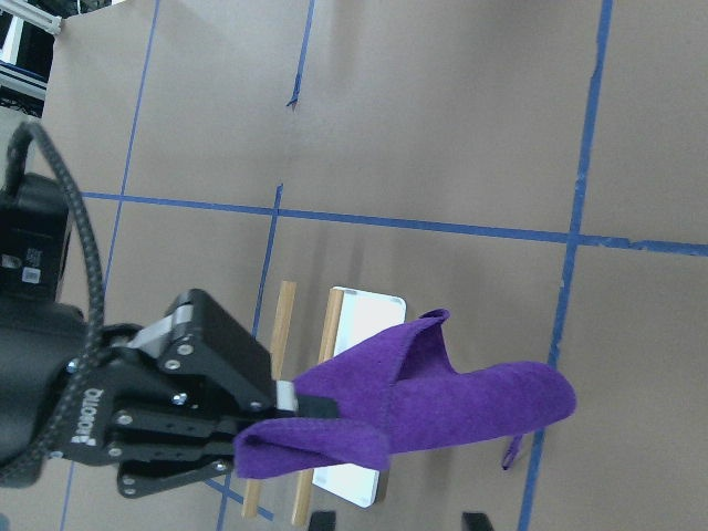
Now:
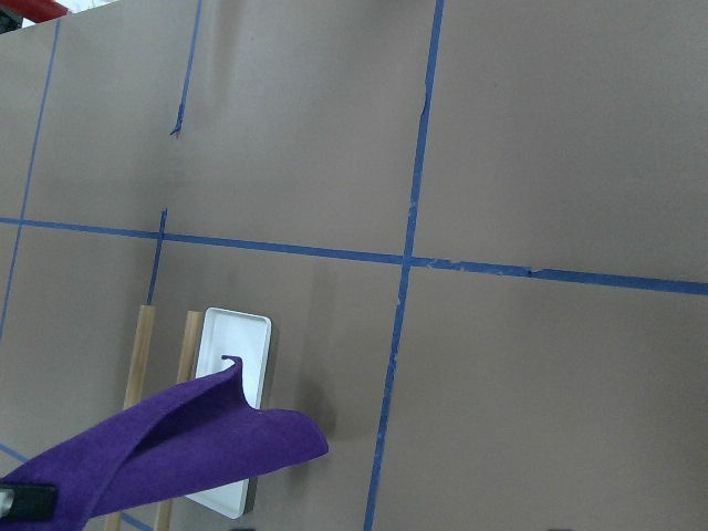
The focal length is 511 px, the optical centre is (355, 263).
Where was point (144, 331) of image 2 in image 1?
[285, 307]
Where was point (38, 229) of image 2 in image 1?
[139, 204]
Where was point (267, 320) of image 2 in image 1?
[401, 300]
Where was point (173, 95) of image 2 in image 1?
[288, 65]
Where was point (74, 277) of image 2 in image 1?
[179, 253]
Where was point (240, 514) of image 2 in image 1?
[370, 504]
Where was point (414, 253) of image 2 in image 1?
[582, 231]
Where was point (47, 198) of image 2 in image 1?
[148, 173]
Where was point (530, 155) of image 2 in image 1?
out of view
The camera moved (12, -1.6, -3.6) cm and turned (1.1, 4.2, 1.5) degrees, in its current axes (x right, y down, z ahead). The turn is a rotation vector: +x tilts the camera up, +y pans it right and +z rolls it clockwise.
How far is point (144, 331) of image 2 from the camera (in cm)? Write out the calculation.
In image 1: (285, 307)
Lens distortion: small
Corrected for the turn = (285, 307) rotated by (-1.1, -4.2, -1.5) degrees = (248, 320)
Disparity in x = 248 - 144 = 104 px
Pixels from centre = 248 - 355 = -107 px
Depth = (focal length · move right - pixels from centre · move ahead) / disparity = (511 · 12 - (-107) · (-3.6)) / 104 = (6132 - 385.2) / 104 = 5746.8 / 104 = 55.3 cm
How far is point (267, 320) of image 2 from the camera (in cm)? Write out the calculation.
In image 1: (401, 300)
Lens distortion: small
Corrected for the turn = (401, 300) rotated by (-1.1, -4.2, -1.5) degrees = (365, 309)
Disparity in x = 365 - 267 = 98 px
Pixels from centre = 365 - 355 = 10 px
Depth = (focal length · move right - pixels from centre · move ahead) / disparity = (511 · 12 - 10 · (-3.6)) / 98 = (6132 - (-36)) / 98 = 6168 / 98 = 62.9 cm
